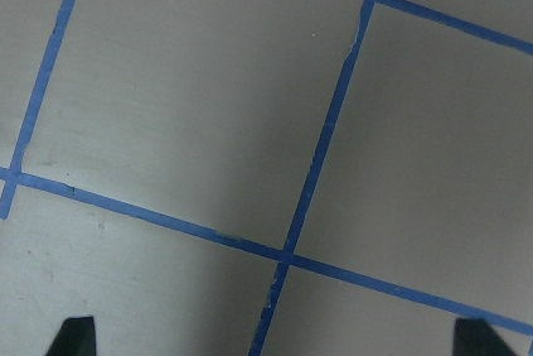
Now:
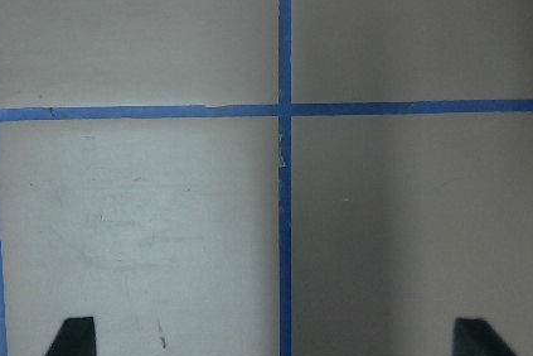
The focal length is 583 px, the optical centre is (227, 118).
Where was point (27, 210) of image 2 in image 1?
[16, 274]
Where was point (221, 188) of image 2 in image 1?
[205, 310]
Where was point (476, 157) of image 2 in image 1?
[435, 350]
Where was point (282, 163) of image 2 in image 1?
[268, 304]
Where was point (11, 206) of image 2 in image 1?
[3, 266]
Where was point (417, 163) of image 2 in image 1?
[384, 340]
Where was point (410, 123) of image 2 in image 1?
[389, 303]
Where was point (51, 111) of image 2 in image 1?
[72, 191]
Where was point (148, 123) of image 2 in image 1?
[159, 230]
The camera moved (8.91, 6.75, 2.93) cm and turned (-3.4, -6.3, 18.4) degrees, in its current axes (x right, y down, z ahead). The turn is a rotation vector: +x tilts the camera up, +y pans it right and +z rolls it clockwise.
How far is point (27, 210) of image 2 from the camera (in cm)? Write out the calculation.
In image 1: (16, 274)
Lens distortion: small
Without the rotation = (16, 274) rotated by (3.4, 6.3, -18.4) degrees = (139, 280)
Parallax in x = 139 - 27 = 112 px
Pixels from centre = 139 - 227 = -88 px
Depth = (focal length * move right - pixels from centre * move ahead) / parallax = (583 * 8.91 - (-88) * 2.93) / 112 = (5194.53 - (-257.84)) / 112 = 5452.37 / 112 = 48.7 cm
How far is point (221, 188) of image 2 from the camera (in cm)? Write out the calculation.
In image 1: (205, 310)
Lens distortion: small
Without the rotation = (205, 310) rotated by (3.4, 6.3, -18.4) degrees = (324, 261)
Parallax in x = 324 - 221 = 103 px
Pixels from centre = 324 - 227 = 97 px
Depth = (focal length * move right - pixels from centre * move ahead) / parallax = (583 * 8.91 - 97 * 2.93) / 103 = (5194.53 - 284.21) / 103 = 4910.32 / 103 = 47.7 cm
